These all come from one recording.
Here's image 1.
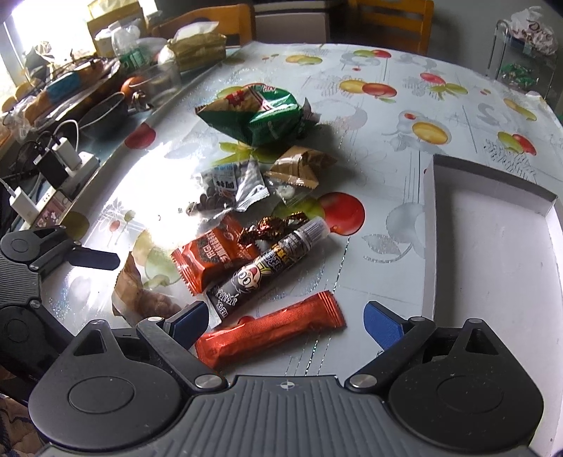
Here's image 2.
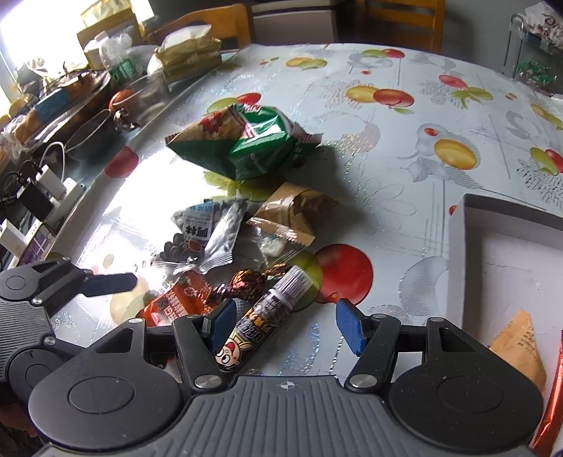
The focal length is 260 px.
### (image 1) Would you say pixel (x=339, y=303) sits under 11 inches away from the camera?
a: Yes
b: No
a

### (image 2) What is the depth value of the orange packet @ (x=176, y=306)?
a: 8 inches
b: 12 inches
a

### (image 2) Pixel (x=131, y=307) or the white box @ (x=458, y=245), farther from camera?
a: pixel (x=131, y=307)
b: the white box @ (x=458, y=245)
a

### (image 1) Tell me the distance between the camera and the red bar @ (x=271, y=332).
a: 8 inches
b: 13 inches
a

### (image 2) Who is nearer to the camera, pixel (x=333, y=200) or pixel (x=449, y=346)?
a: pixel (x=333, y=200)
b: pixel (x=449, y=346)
b

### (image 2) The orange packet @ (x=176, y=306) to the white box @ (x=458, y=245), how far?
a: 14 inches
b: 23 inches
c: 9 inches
c

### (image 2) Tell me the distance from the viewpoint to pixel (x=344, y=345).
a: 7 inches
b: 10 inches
a

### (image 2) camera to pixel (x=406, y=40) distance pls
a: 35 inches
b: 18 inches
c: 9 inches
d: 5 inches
a

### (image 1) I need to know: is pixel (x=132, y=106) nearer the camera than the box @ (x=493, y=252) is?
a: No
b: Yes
a

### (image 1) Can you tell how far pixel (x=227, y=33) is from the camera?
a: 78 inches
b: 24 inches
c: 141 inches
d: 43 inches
b

